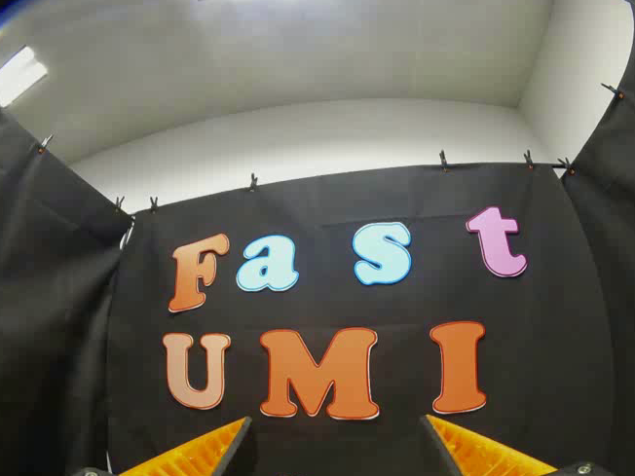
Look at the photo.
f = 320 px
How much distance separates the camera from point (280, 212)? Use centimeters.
About 120.5 cm from the camera.

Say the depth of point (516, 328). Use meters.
Point (516, 328) sits about 0.750 m away.

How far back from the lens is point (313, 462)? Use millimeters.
It's about 662 mm away.

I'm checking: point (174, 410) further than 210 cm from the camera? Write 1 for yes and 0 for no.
0

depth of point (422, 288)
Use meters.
The camera is 0.886 m from point (422, 288).

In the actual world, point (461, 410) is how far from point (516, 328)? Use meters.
About 0.314 m apart.

